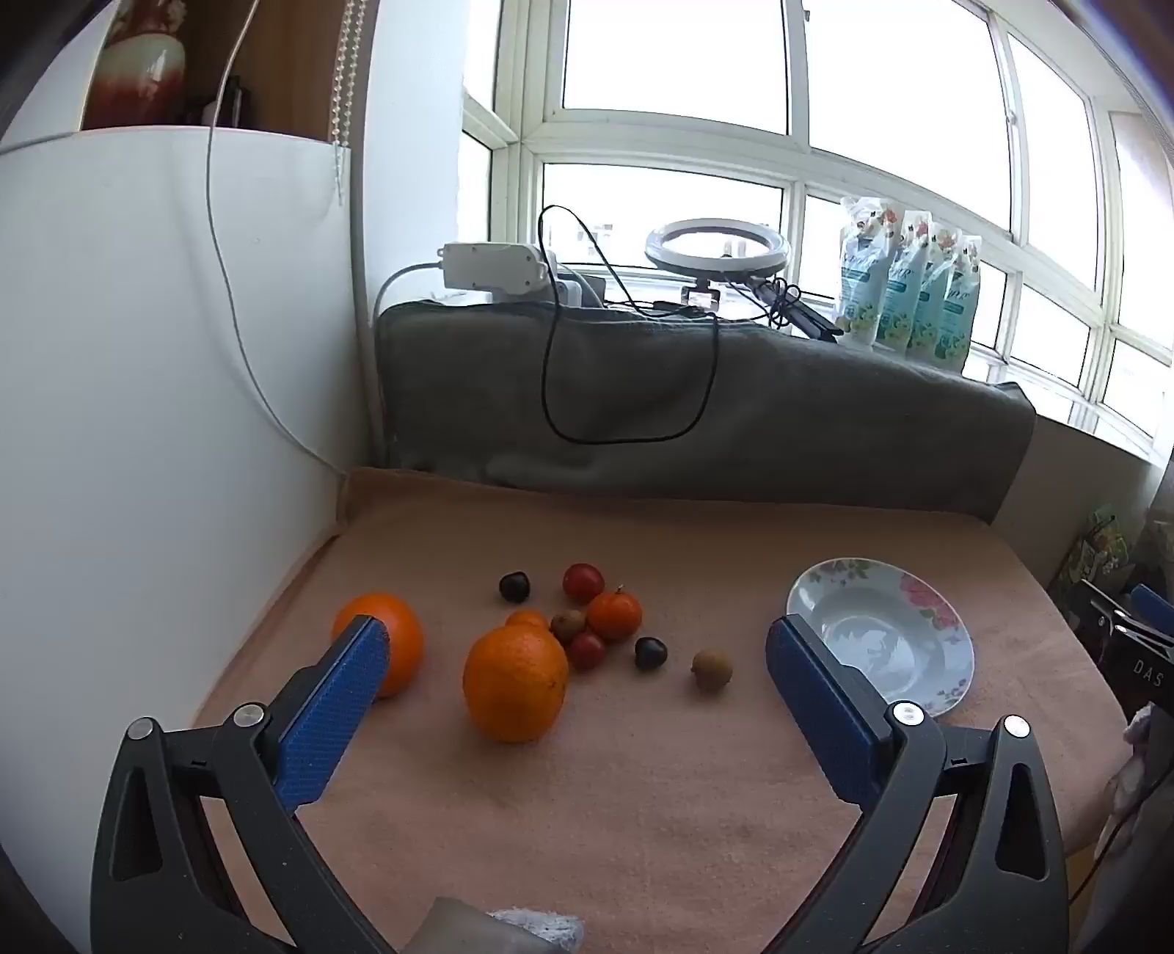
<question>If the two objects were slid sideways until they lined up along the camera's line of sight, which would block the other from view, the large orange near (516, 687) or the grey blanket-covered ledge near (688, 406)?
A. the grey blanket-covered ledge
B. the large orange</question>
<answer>B. the large orange</answer>
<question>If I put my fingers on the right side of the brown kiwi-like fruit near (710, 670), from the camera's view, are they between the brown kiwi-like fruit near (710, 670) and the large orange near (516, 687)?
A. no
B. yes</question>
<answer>A. no</answer>
